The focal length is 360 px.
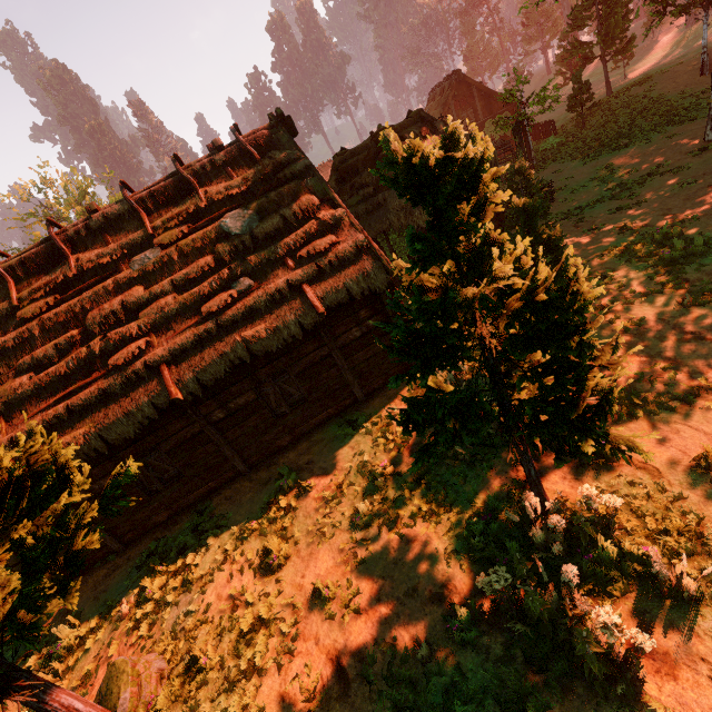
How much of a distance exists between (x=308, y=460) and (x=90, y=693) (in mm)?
5978

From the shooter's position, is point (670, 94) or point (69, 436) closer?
point (69, 436)

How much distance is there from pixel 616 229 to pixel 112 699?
18677 millimetres

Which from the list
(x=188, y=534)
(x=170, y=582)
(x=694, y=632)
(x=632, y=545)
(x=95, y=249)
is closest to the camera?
(x=694, y=632)

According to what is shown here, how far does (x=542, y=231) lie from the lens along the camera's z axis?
29.8 ft

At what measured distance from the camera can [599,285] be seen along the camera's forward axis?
35.6ft

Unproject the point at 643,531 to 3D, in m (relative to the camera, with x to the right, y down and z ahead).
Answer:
(4.27, 2.60, 5.28)

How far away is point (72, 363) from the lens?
352 inches

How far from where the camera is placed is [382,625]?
19.0 feet

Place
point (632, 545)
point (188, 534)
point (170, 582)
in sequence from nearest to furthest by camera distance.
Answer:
point (632, 545) → point (170, 582) → point (188, 534)

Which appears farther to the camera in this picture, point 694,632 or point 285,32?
point 285,32

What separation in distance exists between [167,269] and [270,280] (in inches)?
116

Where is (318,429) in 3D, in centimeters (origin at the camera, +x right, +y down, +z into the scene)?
(-112, 222, 1068)

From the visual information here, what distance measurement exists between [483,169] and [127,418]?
355 inches

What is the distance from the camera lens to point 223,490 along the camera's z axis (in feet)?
33.9

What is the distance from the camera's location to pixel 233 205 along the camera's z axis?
10.2m

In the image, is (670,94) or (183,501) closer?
(183,501)

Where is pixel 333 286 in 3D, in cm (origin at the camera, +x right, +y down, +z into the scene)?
(-58, -177, 906)

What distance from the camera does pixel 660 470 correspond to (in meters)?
5.94

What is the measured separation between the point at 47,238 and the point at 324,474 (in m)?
10.3

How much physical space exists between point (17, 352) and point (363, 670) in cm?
1085

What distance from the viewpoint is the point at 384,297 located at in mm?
9609

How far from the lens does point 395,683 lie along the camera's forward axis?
508cm
